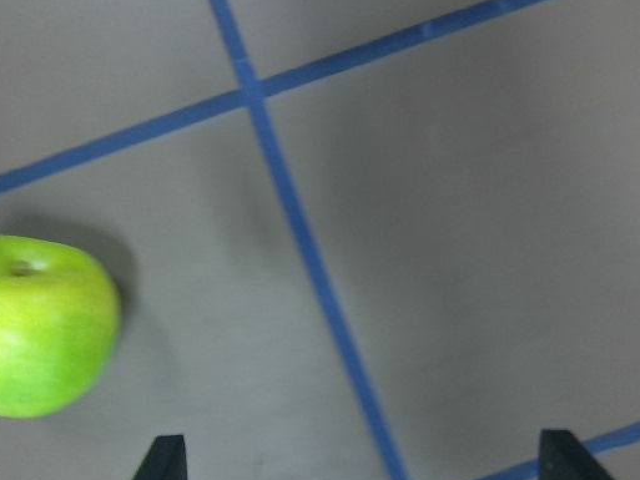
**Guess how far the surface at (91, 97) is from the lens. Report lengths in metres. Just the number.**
0.298

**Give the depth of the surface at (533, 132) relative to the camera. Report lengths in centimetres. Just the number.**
29.6

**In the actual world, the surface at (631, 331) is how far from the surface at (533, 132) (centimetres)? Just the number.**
11.3

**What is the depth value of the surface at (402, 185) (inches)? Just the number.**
11.7

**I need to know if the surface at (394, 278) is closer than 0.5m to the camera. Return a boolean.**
True

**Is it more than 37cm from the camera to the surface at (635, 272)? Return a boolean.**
False

